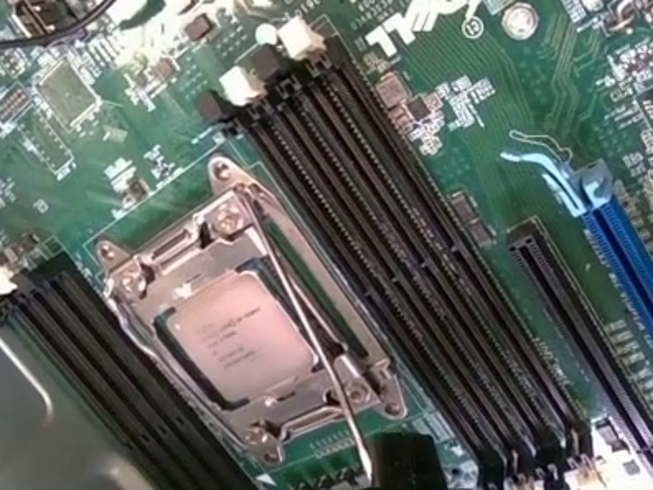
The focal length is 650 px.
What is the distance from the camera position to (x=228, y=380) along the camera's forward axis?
0.727 feet

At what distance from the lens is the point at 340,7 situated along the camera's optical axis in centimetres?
17.0

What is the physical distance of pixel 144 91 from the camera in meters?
0.197

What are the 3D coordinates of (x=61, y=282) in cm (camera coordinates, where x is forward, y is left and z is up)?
(23.1, 9.3, -1.3)

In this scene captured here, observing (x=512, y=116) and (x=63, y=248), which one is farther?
(x=63, y=248)

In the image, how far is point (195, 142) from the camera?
198 millimetres

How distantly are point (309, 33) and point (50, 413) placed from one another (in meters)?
0.183

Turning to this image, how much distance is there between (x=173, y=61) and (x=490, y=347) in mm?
124

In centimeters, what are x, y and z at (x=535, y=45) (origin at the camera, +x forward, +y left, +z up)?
(15.9, -5.1, 4.9)

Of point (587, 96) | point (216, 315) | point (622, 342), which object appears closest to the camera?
point (587, 96)

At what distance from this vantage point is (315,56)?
162 mm

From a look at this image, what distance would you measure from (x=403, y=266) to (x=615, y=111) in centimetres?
7.1

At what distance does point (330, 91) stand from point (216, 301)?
76mm

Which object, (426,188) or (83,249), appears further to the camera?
(83,249)

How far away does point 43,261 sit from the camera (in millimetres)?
237

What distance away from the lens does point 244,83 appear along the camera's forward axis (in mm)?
166

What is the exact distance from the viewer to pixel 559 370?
19.2 cm

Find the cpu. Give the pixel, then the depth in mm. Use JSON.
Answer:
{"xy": [230, 339], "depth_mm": 214}
